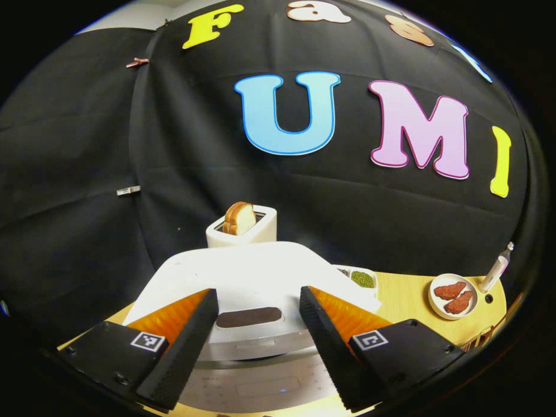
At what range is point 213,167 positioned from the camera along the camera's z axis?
599 millimetres

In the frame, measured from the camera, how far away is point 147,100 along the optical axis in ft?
1.755

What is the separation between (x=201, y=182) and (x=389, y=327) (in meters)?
0.673

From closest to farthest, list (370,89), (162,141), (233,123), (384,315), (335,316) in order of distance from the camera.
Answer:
(335,316) → (384,315) → (370,89) → (233,123) → (162,141)

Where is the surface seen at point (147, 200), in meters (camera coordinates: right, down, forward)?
(-0.558, -0.044, 0.689)

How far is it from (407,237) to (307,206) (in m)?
0.347

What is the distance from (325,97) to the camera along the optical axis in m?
0.439

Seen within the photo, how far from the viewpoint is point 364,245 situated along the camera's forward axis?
55.4 centimetres

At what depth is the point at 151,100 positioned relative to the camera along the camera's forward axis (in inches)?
21.20

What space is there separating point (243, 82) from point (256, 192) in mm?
408

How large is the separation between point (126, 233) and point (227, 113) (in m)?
0.703

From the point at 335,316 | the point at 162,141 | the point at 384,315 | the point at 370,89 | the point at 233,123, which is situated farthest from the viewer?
the point at 162,141

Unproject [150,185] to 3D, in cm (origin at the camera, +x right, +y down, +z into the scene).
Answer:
(-52.7, -11.6, 67.3)

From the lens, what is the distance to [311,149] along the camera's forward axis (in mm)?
505

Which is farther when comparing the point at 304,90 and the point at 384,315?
the point at 304,90

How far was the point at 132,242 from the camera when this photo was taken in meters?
0.679

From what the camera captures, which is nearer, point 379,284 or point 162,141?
point 379,284

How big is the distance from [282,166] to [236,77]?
1.204ft

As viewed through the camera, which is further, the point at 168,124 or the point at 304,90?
the point at 168,124

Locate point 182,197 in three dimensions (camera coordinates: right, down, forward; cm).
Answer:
(-36.6, -5.2, 67.6)

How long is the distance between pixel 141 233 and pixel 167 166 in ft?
1.255

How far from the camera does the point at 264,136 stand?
0.523 m

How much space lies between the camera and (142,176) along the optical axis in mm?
654
